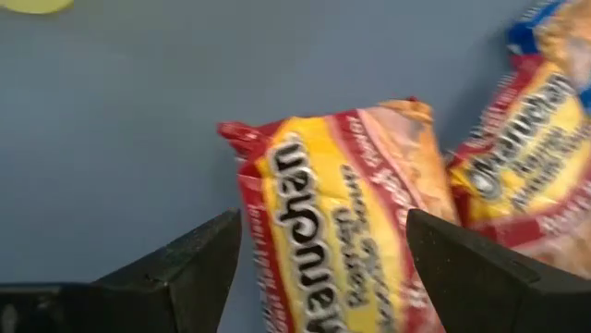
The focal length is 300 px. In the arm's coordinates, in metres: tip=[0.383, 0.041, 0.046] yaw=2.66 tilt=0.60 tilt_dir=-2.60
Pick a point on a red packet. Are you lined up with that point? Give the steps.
Red packet: at (342, 222)
Spot straight below the gripper: (323, 221)
Gap right in the image ≈ 0.008 m
Gap up in the image ≈ -0.002 m
Image right, in the arm's axes = (cos(yaw), sin(yaw)) = (cos(2.66), sin(2.66)) = (-0.886, 0.463)
Image up, in the arm's axes = (-sin(yaw), cos(yaw)) = (-0.463, -0.886)
Move = gap right · image right + gap up · image up = 0.008 · (-0.886, 0.463) + (-0.002) · (-0.463, -0.886) = (-0.006, 0.005) m
Goal = tip + move = (0.383, 0.041) + (-0.006, 0.005) = (0.377, 0.046) m
Length of the move = √((-0.006)² + 0.005²) = 0.008 m
Lined up (within 0.02 m)? 0.008 < 0.02, so yes
